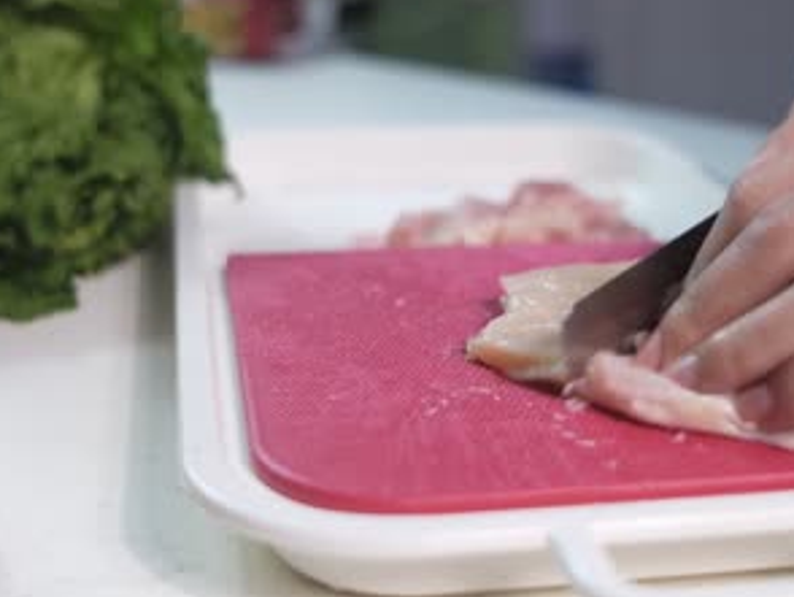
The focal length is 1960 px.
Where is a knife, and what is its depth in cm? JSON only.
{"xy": [630, 298], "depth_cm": 64.6}
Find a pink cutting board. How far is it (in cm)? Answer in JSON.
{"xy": [503, 438], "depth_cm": 58.0}
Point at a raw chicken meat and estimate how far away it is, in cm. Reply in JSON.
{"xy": [617, 371], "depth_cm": 59.0}
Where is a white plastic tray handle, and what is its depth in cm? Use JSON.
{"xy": [773, 590], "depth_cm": 51.0}
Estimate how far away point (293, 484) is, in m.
0.555
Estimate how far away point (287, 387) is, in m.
0.617
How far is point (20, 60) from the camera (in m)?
0.767
